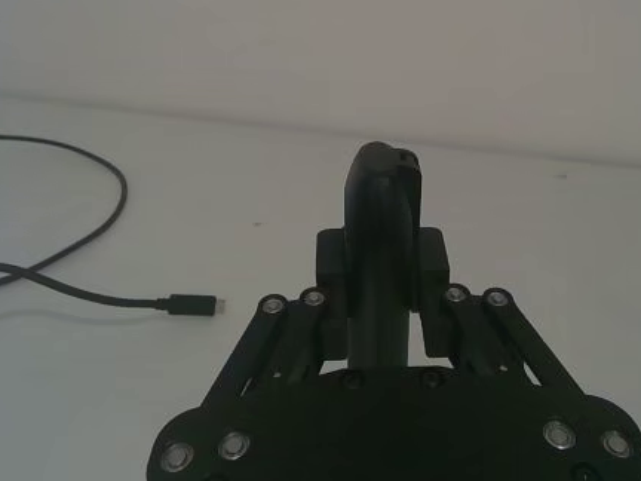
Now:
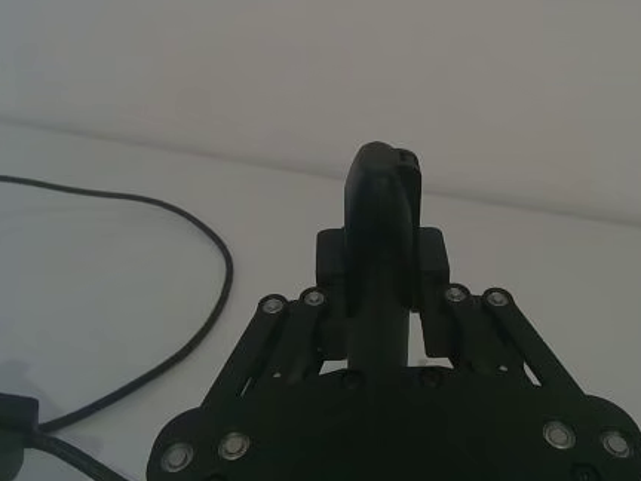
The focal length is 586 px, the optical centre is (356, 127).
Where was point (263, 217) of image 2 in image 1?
[145, 152]
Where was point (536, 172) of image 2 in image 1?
[360, 117]
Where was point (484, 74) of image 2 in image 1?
[318, 41]
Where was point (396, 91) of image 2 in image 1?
[253, 54]
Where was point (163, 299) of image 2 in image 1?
[65, 208]
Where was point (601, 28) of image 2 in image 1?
[399, 8]
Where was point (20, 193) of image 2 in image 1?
out of view
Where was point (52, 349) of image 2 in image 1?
out of view
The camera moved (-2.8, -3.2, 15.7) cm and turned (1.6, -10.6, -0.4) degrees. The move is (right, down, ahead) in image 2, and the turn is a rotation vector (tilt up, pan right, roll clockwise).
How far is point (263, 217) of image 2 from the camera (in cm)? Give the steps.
Match in image 1: (145, 152)
Lens distortion: small
With the camera's turn undone = (145, 152) rotated by (-1.6, 10.6, 0.4) degrees = (261, 166)
Shift in y = 166 - 217 = -51 px
Pixels from centre = 166 - 127 = 39 px
Depth = (focal length * move down - pixels from centre * move ahead) / shift = (586 * (-3.2) - 39 * 15.7) / (-51) = (-1875.2 - 612.3) / (-51) = -2487.5 / (-51) = 48.8 cm
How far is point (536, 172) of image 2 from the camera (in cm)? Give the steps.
Match in image 1: (360, 117)
Lens distortion: small
With the camera's turn undone = (360, 117) rotated by (-1.6, 10.6, 0.4) degrees = (470, 134)
Shift in x = 470 - 536 = -66 px
Pixels from centre = 470 - 356 = 114 px
Depth = (focal length * move right - pixels from centre * move ahead) / shift = (586 * (-2.8) - 114 * 15.7) / (-66) = (-1640.8 - 1789.8) / (-66) = -3430.6 / (-66) = 52.0 cm
